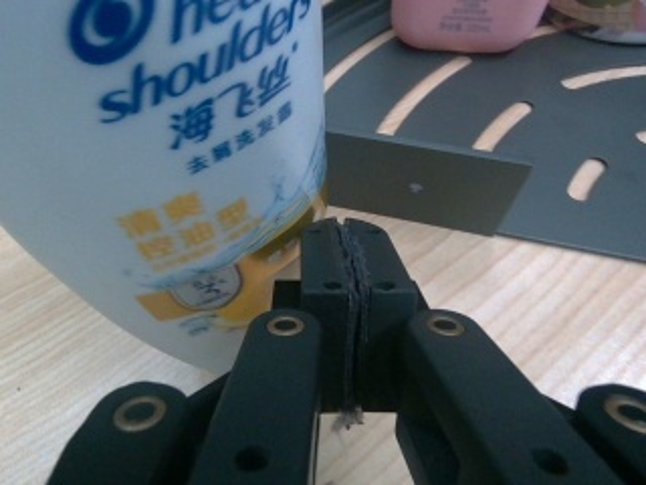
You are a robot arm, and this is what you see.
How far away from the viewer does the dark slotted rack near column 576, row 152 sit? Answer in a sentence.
The distance from the camera to the dark slotted rack near column 576, row 152 is 187 millimeters.

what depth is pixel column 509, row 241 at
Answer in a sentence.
Measured from the camera, pixel column 509, row 241 is 167 millimeters away.

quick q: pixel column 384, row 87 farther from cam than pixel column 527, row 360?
yes

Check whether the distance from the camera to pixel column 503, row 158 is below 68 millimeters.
no

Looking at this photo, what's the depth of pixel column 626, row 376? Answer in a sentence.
From where the picture was taken, pixel column 626, row 376 is about 141 millimeters away.

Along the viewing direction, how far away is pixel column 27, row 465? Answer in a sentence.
Pixel column 27, row 465 appears at a camera distance of 130 millimeters.

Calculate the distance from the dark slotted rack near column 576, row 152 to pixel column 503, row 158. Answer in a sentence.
In the real scene, the dark slotted rack near column 576, row 152 and pixel column 503, row 158 are separated by 73 millimeters, point to point.

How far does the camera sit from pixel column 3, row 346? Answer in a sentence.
Pixel column 3, row 346 lies at roughly 150 millimeters from the camera.

